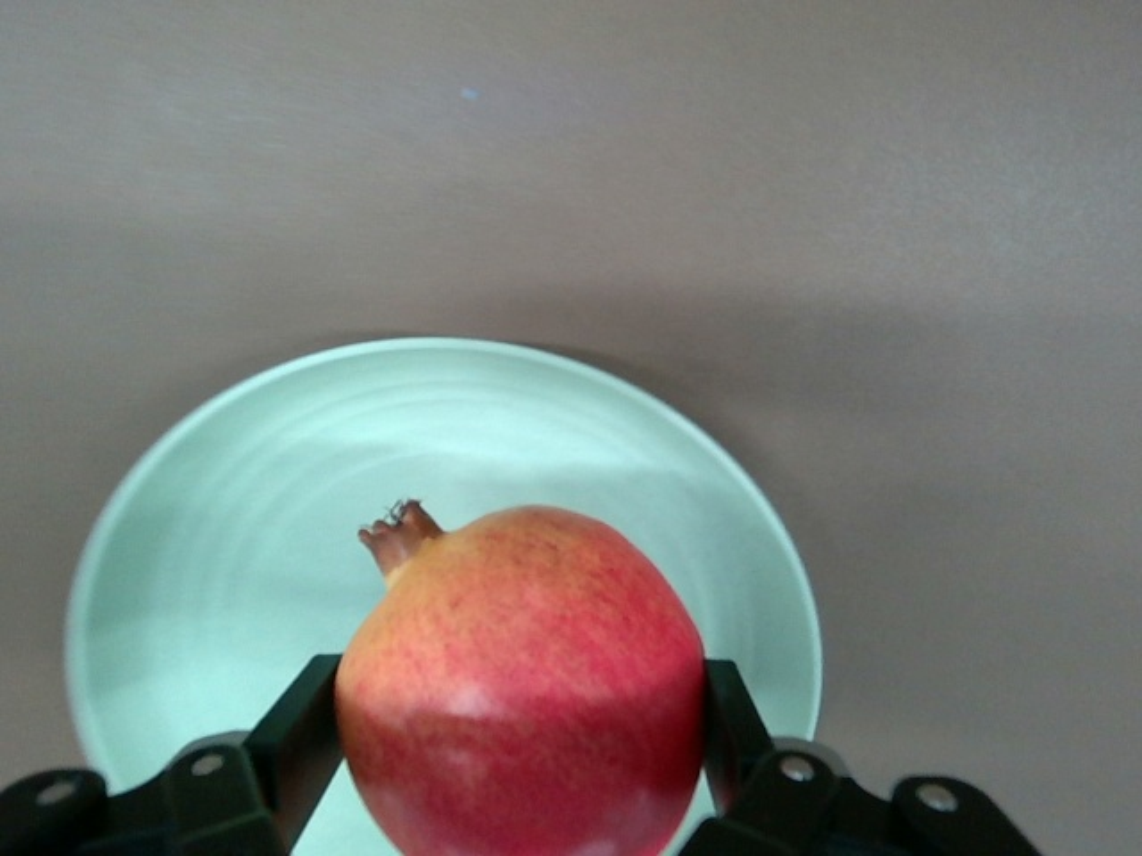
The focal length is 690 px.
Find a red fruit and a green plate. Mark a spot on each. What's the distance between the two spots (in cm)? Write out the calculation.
Red fruit: pixel (521, 676), depth ≈ 12.3 cm
Green plate: pixel (227, 571), depth ≈ 21.6 cm
Gap in the image plane ≈ 10.0 cm
Depth gap = 21.6 − 12.3 = 9.3 cm
Straight-line distance = √(gap in the image plane² + depth gap²) = √(10.0² + 9.3²) = 13.7 cm
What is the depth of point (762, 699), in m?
0.23
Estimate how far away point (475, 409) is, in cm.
20.4
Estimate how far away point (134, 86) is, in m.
0.19
